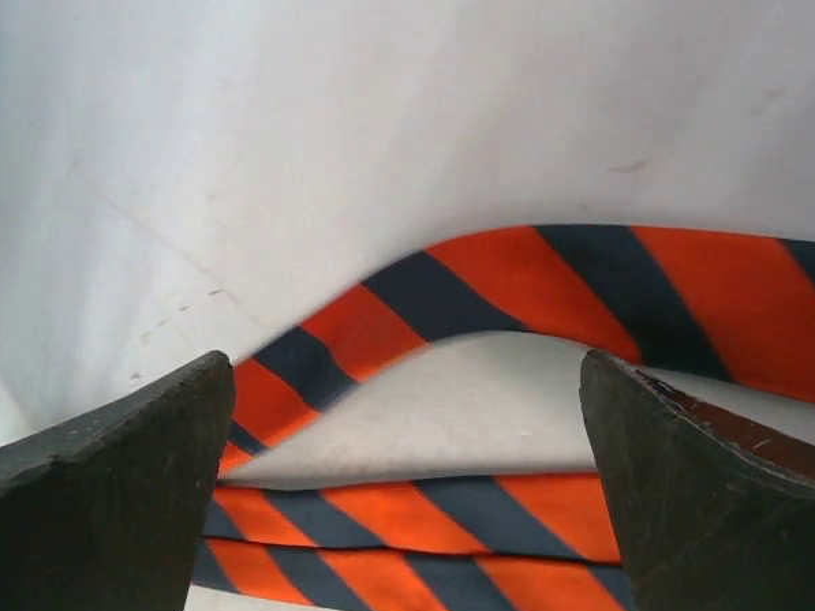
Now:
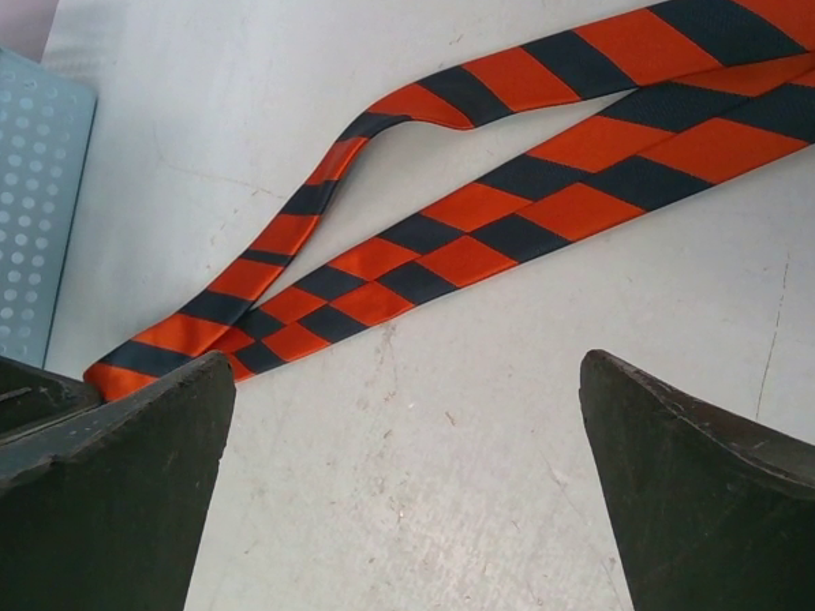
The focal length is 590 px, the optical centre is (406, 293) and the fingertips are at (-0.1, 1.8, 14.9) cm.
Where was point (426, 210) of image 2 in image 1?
[511, 481]
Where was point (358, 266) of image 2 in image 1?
[379, 521]
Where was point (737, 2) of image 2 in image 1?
out of view
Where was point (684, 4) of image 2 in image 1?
out of view
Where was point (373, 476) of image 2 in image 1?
out of view
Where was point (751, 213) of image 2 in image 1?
out of view
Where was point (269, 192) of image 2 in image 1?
[237, 302]
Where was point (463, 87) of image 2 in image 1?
[639, 290]
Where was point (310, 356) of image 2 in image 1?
[278, 604]
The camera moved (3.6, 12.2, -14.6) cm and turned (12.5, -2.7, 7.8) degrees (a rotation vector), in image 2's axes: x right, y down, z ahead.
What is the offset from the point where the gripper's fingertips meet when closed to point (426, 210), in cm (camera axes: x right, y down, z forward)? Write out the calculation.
Same point in image 1: (511, 481)
Lens distortion: small
With the camera's turn undone = (511, 481) rotated by (-12.5, 2.7, -7.8) degrees = (589, 618)
Shift in y = 618 - 210 = 408 px
Pixels from centre = 618 - 293 = 325 px
Depth = (focal length · move down - pixels from centre · move ahead) / shift = (590 · 12.2 - 325 · (-14.6)) / 408 = (7198 - (-4745)) / 408 = 11943 / 408 = 29.3 cm
Right of the camera = (x - centre x) · depth / focal length = (426 - 406) · 29.3 / 590 = 1.0 cm
Down from the camera = (y - centre y) · depth / focal length = (210 - 293) · 29.3 / 590 = -4.1 cm
From the fingertips = (right, down, depth) - fingertips = (1.0, -4.1, 29.3) - (-0.1, 1.8, 14.9) = (1.1, -5.9, 14.4) cm
Would closing now pinch that exact spot? no
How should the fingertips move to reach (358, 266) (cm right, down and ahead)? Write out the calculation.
Same point in image 1: (379, 521)
Lens distortion: small
With the camera's turn undone = (379, 521) rotated by (-12.5, 2.7, -7.8) degrees = (450, 685)
Shift in y = 685 - 266 = 419 px
Pixels from centre = 685 - 293 = 392 px
Depth = (focal length · move down - pixels from centre · move ahead) / shift = (590 · 12.2 - 392 · (-14.6)) / 419 = (7198 - (-5723.2)) / 419 = 12921.2 / 419 = 30.8 cm
Right of the camera = (x - centre x) · depth / focal length = (358 - 406) · 30.8 / 590 = -2.5 cm
Down from the camera = (y - centre y) · depth / focal length = (266 - 293) · 30.8 / 590 = -1.4 cm
From the fingertips = (right, down, depth) - fingertips = (-2.5, -1.4, 30.8) - (-0.1, 1.8, 14.9) = (-2.4, -3.2, 15.9) cm
Would closing now pinch that exact spot? no
